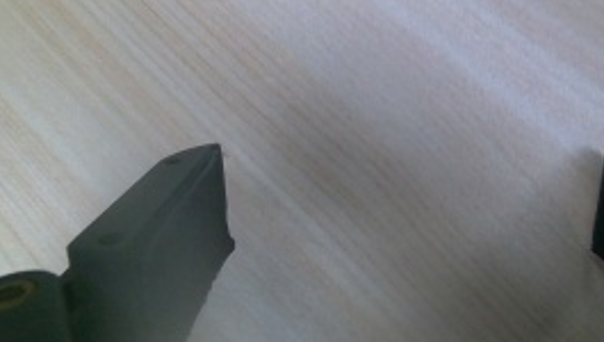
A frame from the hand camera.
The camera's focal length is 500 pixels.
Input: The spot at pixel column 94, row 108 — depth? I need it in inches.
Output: approx. 5.1 inches
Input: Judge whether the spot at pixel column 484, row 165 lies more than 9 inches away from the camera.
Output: no
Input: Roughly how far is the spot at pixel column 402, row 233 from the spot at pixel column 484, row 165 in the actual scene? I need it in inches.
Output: approx. 0.9 inches
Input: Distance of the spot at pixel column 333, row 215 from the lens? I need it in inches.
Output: approx. 4.5 inches
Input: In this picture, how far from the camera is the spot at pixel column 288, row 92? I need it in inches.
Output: approx. 4.6 inches
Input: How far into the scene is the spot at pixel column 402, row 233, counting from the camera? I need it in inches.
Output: approx. 4.4 inches
